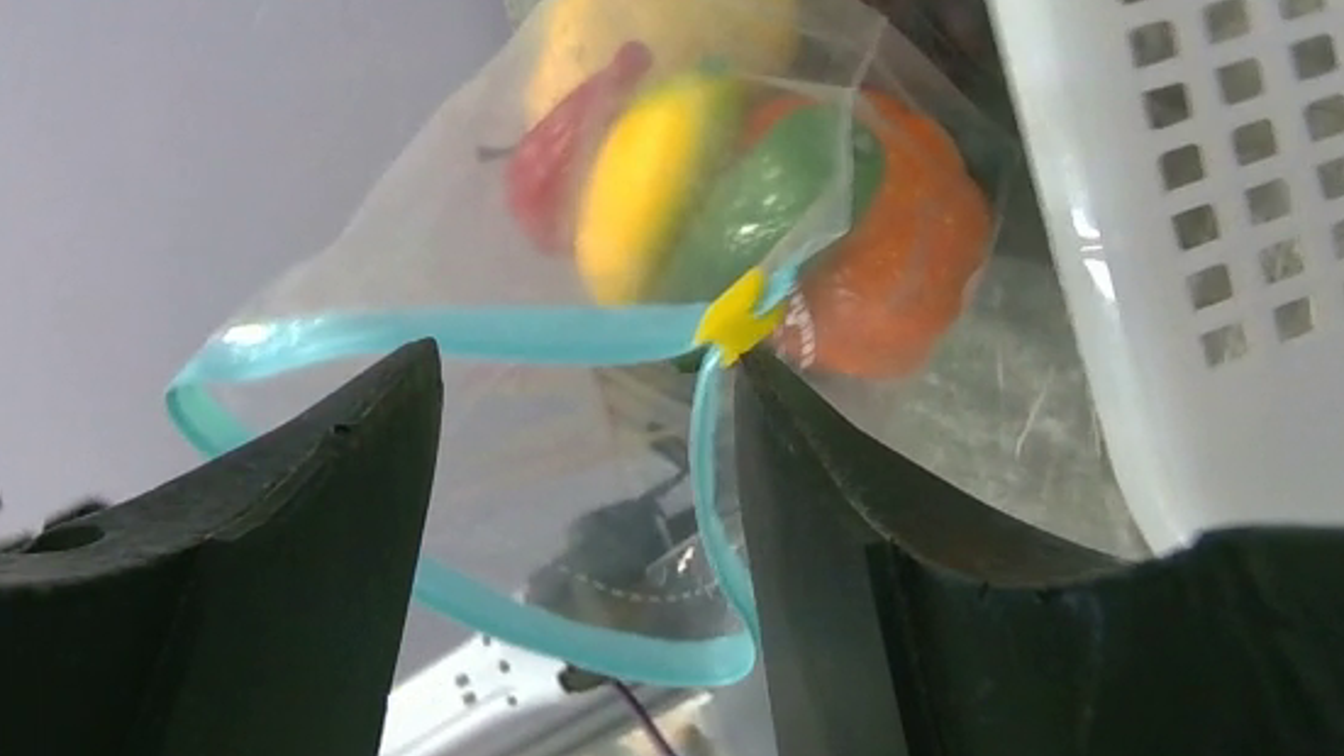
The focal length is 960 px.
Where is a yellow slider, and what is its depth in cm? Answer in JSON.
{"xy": [737, 313], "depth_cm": 17.0}
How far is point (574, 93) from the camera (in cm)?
26.9
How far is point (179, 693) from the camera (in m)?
0.064
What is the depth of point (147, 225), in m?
0.696
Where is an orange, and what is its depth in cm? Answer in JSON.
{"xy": [908, 245], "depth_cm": 24.2}
